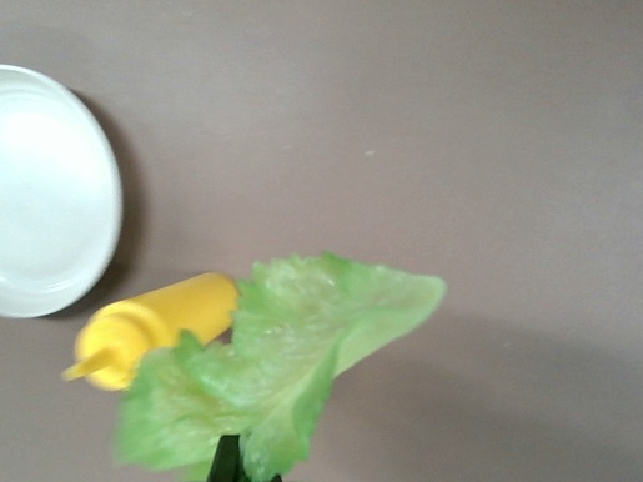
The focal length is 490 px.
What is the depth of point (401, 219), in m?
0.344
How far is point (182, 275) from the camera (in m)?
0.387
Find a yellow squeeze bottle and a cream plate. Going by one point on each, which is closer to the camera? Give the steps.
Yellow squeeze bottle: at (150, 330), depth: about 25.2 cm
Cream plate: at (8, 190), depth: about 39.9 cm
Comparison: 25.2 < 39.9
Closer to the camera: yellow squeeze bottle
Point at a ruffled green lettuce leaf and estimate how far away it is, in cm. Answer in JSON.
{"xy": [281, 351], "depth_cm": 16.6}
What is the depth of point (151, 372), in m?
0.166
